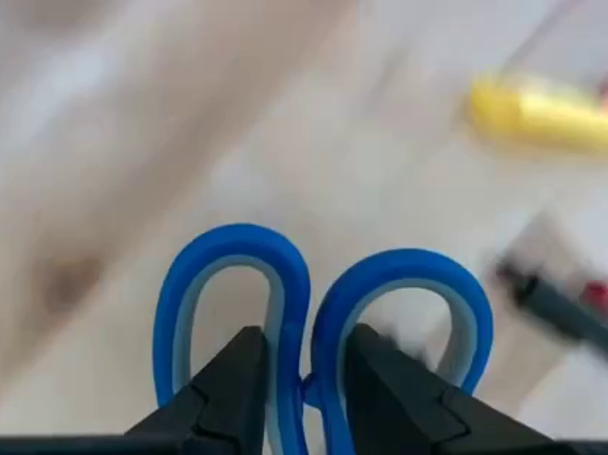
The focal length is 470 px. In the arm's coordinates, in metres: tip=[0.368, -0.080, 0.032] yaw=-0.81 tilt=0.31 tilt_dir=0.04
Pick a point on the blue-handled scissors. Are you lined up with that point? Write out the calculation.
Blue-handled scissors: pixel (238, 245)
Where the gripper would land: (309, 349)
Error right in the picture: about -0.017 m
Error up in the picture: about 0.024 m
Picture right, in the arm's axes = (cos(yaw), sin(yaw)) = (cos(-0.81), sin(-0.81)) = (0.689, -0.724)
Picture up, in the arm's axes = (-sin(yaw), cos(yaw)) = (0.724, 0.689)
Move = error right * picture right + error up * picture up = -0.017 * (0.689, -0.724) + 0.024 * (0.724, 0.689) = (0.006, 0.029) m
New position = tip + move = (0.368, -0.080) + (0.006, 0.029) = (0.374, -0.051) m
Distance to move = sqrt(0.006^2 + 0.029^2) = 0.030 m
Lined up (within 0.02 m)? 0.030 >= 0.02, so no
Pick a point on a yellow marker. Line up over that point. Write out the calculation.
Yellow marker: pixel (527, 110)
Where the gripper would land: (309, 349)
Error right in the picture: about 0.073 m
Error up in the picture: about 0.061 m
Picture right, in the arm's axes = (cos(yaw), sin(yaw)) = (cos(-0.81), sin(-0.81)) = (0.689, -0.724)
Picture up, in the arm's axes = (-sin(yaw), cos(yaw)) = (0.724, 0.689)
Move = error right * picture right + error up * picture up = 0.073 * (0.689, -0.724) + 0.061 * (0.724, 0.689) = (0.094, -0.011) m
New position = tip + move = (0.368, -0.080) + (0.094, -0.011) = (0.462, -0.091) m
Distance to move = sqrt(0.094^2 + (-0.011)^2) = 0.095 m
Lined up to begin with (within 0.02 m)? 0.095 >= 0.02, so no
